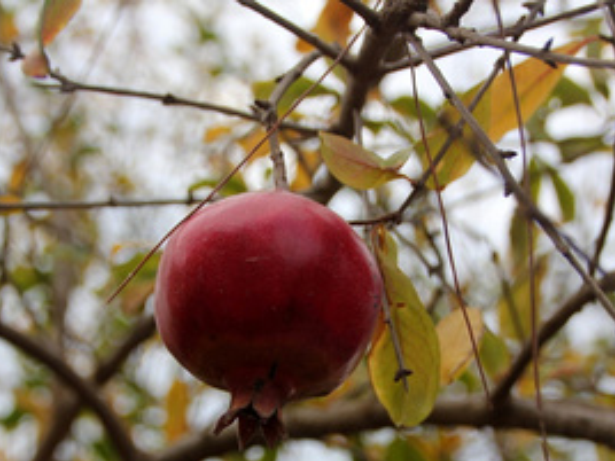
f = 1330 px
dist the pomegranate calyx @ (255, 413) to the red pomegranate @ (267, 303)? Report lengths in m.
I'd say 0.041 m.
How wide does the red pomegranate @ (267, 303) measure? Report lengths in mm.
About 77 mm, judging by the image.
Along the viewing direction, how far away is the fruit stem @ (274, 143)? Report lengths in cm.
About 45.7 cm.
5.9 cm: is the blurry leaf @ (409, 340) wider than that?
No.
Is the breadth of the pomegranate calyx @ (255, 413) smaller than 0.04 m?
Yes.
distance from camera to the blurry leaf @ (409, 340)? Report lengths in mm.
It's about 477 mm away.
